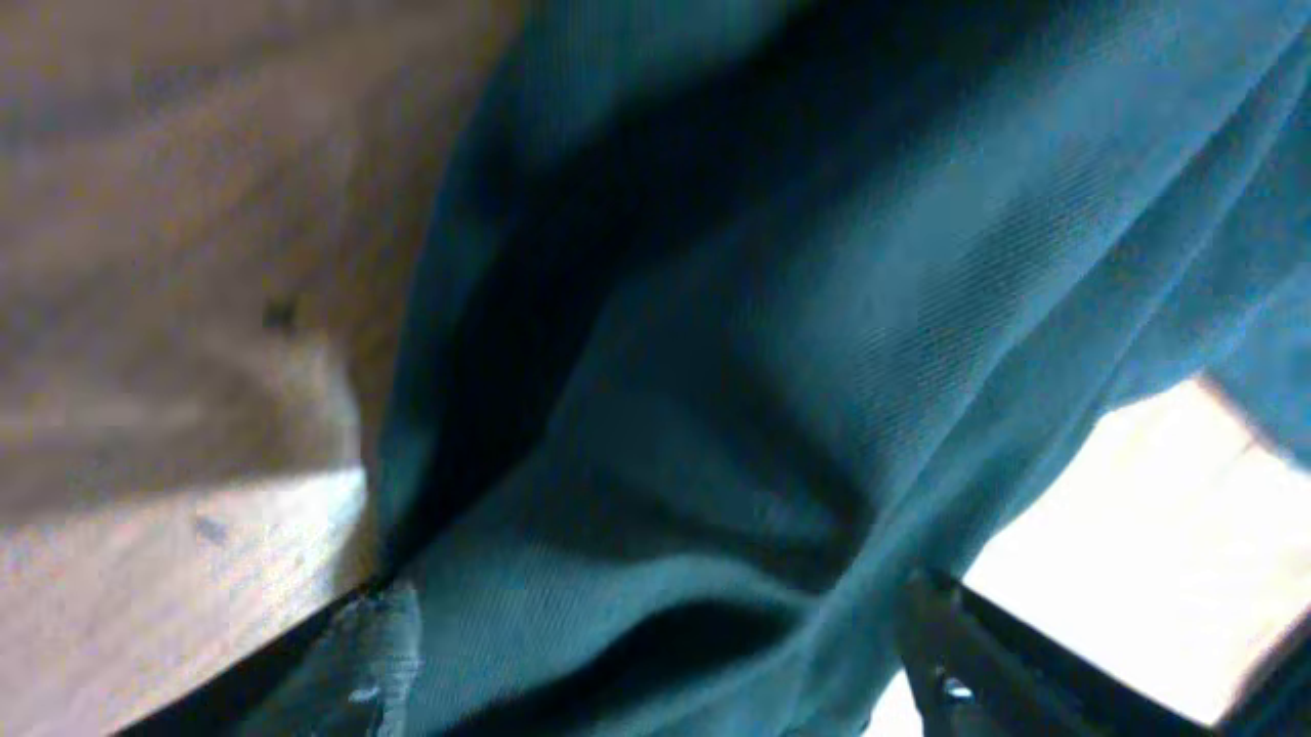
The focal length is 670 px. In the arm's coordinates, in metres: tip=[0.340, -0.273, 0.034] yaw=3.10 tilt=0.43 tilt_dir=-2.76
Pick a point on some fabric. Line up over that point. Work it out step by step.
Fabric: at (844, 236)
Spot straight below the gripper: (629, 566)
Error right in the image ≈ 0.028 m
Error up in the image ≈ 0.051 m
Image right, in the arm's axes = (cos(yaw), sin(yaw)) = (cos(3.10), sin(3.10)) = (-0.999, 0.042)
Image up, in the arm's axes = (-sin(yaw), cos(yaw)) = (-0.042, -0.999)
Move = error right × image right + error up × image up = 0.028 × (-0.999, 0.042) + 0.051 × (-0.042, -0.999) = (-0.030, -0.050) m
Target = tip + move = (0.340, -0.273) + (-0.030, -0.050) = (0.310, -0.323) m
Distance to move = √((-0.030)² + (-0.050)²) = 0.058 m
Lined up to begin with (within 0.02 m)? 0.058 ≥ 0.02, so no
